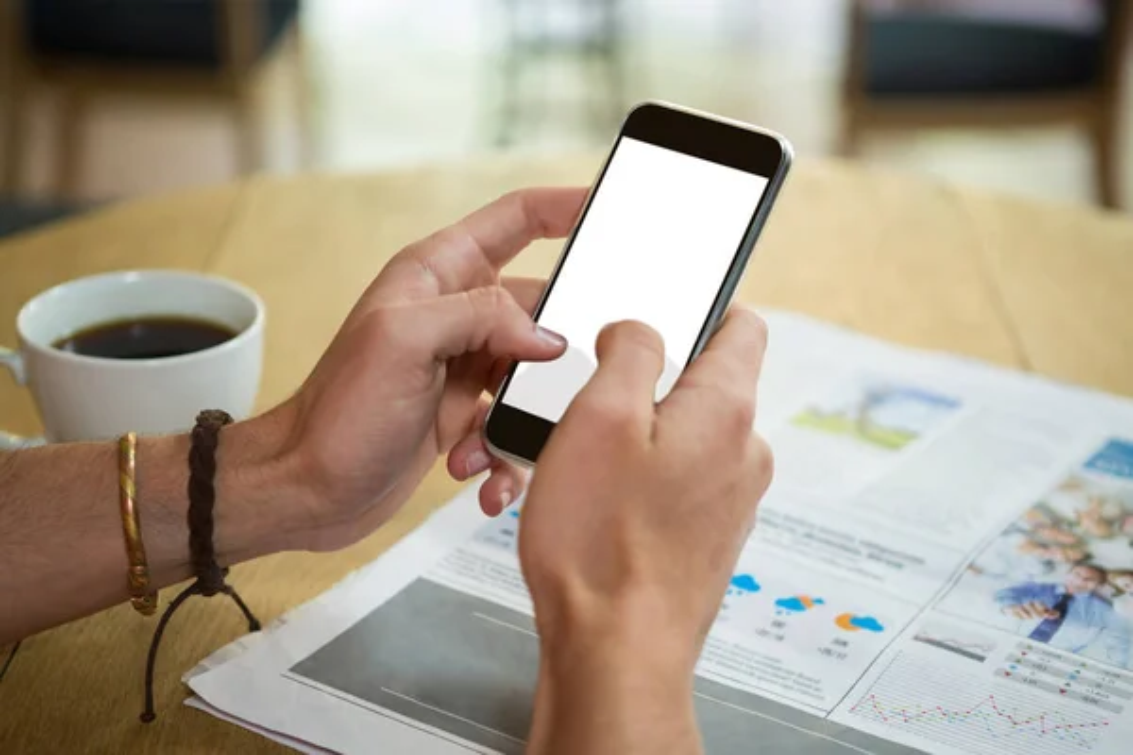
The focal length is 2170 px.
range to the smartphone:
778 mm
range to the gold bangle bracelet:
727 mm
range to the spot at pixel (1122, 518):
825 mm
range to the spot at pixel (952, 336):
978 mm
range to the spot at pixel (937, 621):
757 mm
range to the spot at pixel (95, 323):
854 mm
